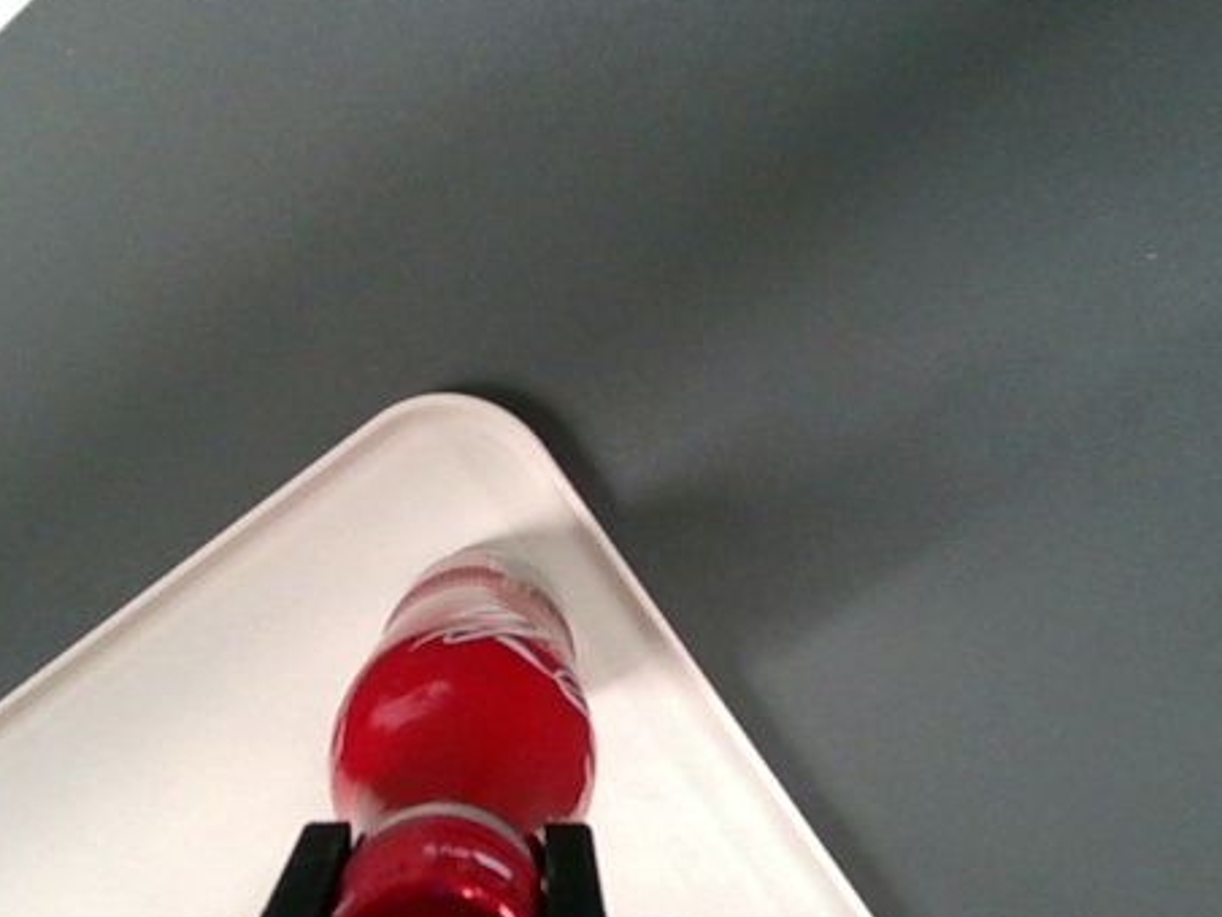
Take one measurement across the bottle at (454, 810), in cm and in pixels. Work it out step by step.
True span ≈ 4.0 cm
Opposite edges: (335, 809), (581, 813)
Span in pixels = sqrt((581 - 335)^2 + (813 - 809)^2) = 246 px
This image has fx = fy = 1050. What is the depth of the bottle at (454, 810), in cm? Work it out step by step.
Depth = focal length * true span / span in pixels = 1050 * 4.0 / 246 = 17.1 cm
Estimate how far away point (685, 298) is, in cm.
28.9
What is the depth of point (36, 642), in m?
0.329
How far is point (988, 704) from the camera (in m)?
0.289
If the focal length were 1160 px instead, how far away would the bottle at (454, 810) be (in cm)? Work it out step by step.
Depth = focal length * true span / span in pixels = 1160 * 4.0 / 246 = 18.9 cm
